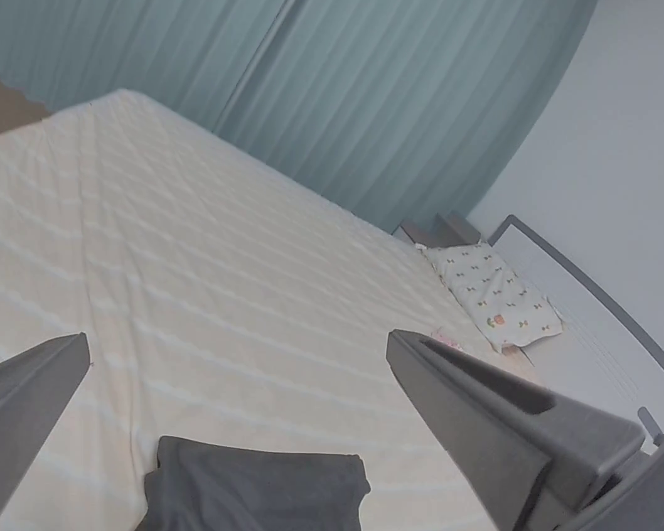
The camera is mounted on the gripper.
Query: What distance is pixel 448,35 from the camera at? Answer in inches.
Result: About 57.8 inches.
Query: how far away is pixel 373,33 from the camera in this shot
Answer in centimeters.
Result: 139.2 centimeters.
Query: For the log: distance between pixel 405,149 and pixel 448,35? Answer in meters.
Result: Approximately 0.664 meters.
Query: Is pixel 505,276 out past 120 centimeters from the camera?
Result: yes
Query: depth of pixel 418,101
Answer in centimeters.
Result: Looks like 165.1 centimeters.
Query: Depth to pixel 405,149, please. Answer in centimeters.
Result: It's about 179.9 centimeters away.
